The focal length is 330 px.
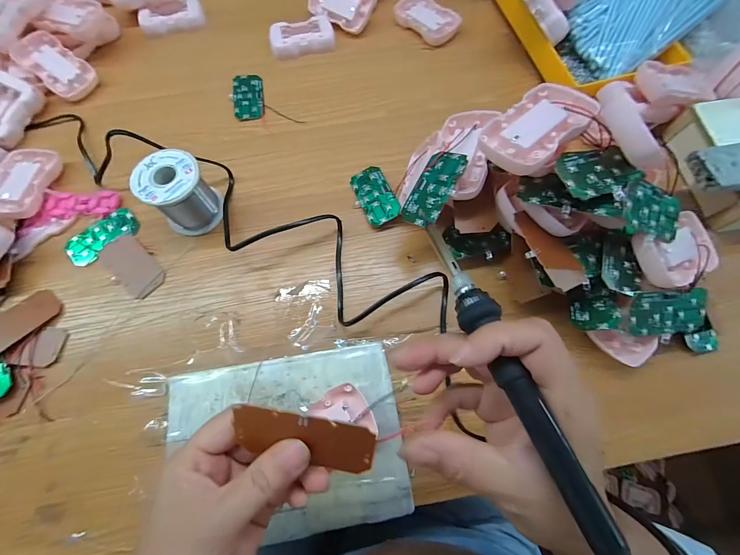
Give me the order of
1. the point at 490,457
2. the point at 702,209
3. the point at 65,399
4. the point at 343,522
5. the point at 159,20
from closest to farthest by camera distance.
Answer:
1. the point at 490,457
2. the point at 343,522
3. the point at 65,399
4. the point at 702,209
5. the point at 159,20

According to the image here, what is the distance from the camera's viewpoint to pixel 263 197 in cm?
37.2

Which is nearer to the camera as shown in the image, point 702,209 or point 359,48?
point 702,209

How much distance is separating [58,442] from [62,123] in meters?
0.370

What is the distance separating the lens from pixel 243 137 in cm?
39.7

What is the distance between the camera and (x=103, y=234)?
35.7 centimetres

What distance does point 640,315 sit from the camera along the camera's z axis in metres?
0.276

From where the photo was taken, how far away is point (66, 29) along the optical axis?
41.1cm

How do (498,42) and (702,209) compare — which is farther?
(498,42)

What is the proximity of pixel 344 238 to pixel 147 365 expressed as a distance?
224 mm

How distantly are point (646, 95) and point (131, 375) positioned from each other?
60.5 centimetres

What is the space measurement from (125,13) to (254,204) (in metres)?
0.373

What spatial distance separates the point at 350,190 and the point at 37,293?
338 mm

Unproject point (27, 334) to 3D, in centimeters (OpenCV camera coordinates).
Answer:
(-32.9, 5.5, 31.7)

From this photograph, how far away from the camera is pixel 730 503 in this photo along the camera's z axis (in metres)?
0.869

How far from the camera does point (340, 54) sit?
1.456ft

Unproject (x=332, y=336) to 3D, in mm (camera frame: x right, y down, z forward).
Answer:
(-36, 57, 318)

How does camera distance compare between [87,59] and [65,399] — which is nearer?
[65,399]

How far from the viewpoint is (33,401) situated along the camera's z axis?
0.981 ft

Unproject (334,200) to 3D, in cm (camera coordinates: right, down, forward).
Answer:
(-4.0, -8.8, 37.6)

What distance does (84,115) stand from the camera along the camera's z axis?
41.4cm

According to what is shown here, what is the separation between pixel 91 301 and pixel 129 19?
0.420 metres

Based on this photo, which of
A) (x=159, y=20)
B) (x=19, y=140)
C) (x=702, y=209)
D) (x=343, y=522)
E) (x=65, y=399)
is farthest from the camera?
(x=159, y=20)
